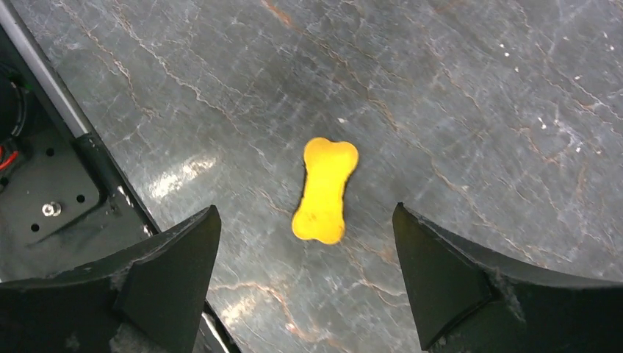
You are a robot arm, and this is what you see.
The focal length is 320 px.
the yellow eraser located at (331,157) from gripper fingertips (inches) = 3.1
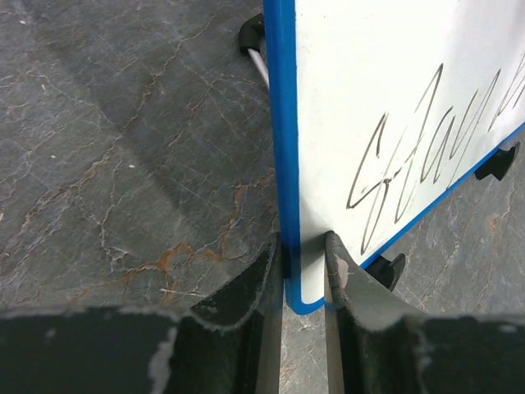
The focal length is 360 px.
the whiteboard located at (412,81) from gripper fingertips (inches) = 3.0
